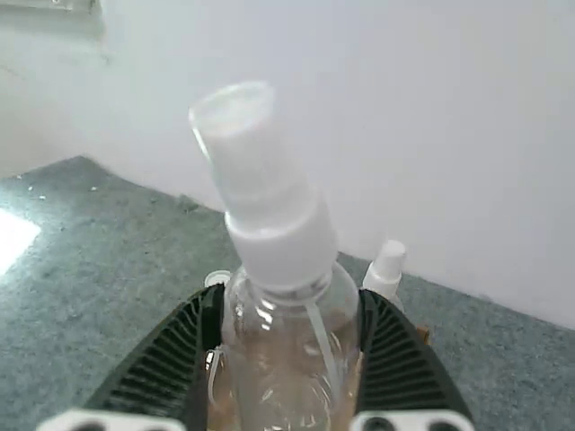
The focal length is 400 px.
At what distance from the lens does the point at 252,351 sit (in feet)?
0.380

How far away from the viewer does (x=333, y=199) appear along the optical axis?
53.6 centimetres

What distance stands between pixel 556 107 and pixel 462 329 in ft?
0.789

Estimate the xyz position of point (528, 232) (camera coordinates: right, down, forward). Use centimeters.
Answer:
(25.2, 1.7, 44.1)

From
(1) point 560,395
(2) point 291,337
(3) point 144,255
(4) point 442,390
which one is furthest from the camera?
(3) point 144,255

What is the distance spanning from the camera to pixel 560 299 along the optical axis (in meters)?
0.457

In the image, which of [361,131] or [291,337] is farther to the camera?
[361,131]

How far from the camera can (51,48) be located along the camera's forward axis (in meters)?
0.680

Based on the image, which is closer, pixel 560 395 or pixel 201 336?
pixel 201 336

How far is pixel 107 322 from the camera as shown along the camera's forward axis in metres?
0.404

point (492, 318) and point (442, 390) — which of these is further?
point (492, 318)

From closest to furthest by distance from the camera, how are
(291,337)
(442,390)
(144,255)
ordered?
(442,390), (291,337), (144,255)

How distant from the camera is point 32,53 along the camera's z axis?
2.330ft

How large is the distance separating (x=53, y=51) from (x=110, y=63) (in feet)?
0.458

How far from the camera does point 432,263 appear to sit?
0.508 meters

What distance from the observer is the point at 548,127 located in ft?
1.291

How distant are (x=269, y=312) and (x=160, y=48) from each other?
557 millimetres

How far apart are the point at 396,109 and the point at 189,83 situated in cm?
29.5

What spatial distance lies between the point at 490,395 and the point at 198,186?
479 millimetres

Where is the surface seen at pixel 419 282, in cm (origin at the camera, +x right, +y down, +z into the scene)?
(15.2, 8.2, 50.1)

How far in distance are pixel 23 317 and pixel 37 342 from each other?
44mm

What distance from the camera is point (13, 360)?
355 mm

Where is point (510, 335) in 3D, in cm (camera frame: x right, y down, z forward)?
(22.9, 12.7, 43.3)
